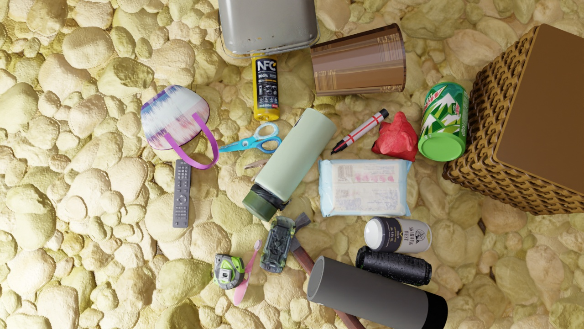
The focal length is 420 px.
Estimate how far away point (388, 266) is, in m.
0.772
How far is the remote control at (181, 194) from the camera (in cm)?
83.5
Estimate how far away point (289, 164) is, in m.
0.774
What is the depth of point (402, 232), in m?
0.759
